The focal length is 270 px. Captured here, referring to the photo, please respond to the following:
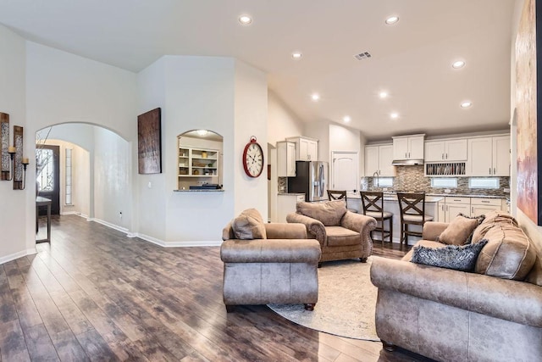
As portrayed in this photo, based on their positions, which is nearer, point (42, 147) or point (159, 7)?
point (159, 7)

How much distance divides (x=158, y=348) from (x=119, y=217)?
211 inches

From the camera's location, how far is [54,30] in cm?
407

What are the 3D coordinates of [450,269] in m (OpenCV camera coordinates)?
(1.20, 0.59, 1.83)

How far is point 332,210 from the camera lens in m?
4.33

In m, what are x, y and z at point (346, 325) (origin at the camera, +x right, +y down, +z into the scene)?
(0.64, 1.22, 2.31)

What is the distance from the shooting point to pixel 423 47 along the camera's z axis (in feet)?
14.9

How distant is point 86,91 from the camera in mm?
5078

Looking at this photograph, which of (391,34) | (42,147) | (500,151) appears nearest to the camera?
(391,34)

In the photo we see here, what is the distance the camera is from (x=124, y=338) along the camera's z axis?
6.97ft

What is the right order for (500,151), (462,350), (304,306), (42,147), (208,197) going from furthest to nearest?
(42,147) > (500,151) > (208,197) > (304,306) > (462,350)

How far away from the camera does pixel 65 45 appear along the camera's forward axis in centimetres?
456

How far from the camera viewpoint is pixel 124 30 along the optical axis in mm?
4051

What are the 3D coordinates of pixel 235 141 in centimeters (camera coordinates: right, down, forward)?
(-66, -73, 501)

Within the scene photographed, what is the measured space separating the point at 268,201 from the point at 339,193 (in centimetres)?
211

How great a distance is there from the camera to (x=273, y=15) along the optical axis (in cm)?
365

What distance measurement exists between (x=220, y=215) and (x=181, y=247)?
2.86ft

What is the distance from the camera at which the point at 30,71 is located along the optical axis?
14.5 feet

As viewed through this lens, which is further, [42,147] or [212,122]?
[42,147]

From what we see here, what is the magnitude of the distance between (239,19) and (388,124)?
16.5 feet

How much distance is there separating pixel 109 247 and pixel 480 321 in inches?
206

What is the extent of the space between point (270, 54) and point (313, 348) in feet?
14.6

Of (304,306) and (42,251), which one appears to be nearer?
(304,306)
